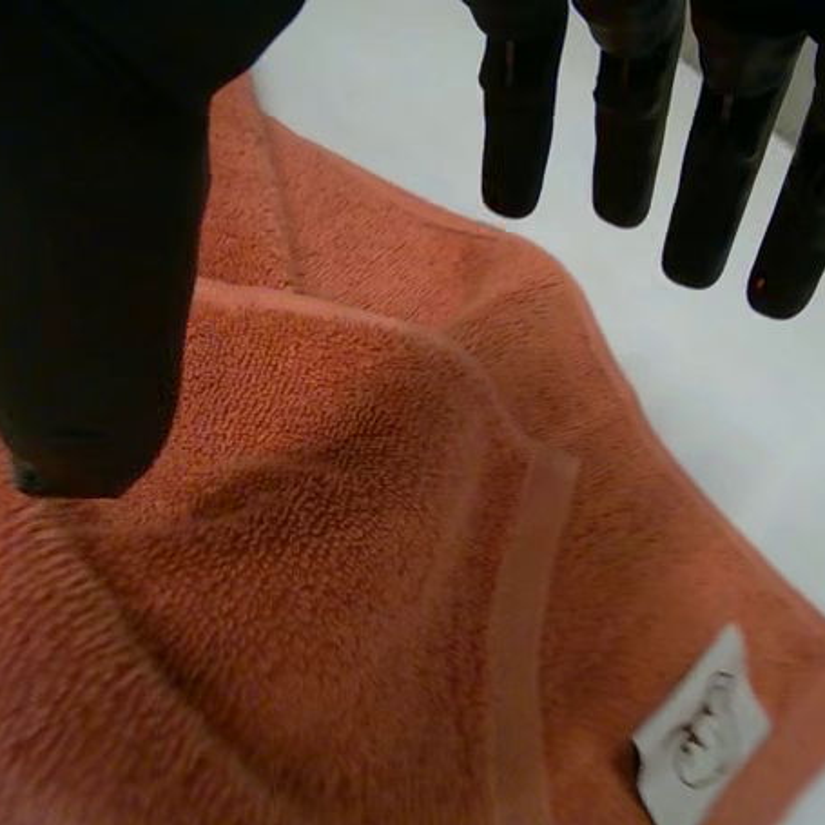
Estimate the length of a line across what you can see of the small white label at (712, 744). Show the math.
Physical span ≈ 2.8 cm
Opposite edges: (659, 707), (742, 766)
Span in the image = √((742 − 659)² + (766 − 707)²) = 102 px
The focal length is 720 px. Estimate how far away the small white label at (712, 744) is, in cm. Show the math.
Distance from the camera = focal length × physical span ÷ span in the image = 720 × 2.8 ÷ 102 = 19.8 cm
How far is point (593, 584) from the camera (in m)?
0.204
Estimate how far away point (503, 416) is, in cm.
21.2
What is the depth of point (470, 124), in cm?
36.6
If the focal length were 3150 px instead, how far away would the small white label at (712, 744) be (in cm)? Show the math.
Distance from the camera = focal length × physical span ÷ span in the image = 3150 × 2.8 ÷ 102 = 86.5 cm
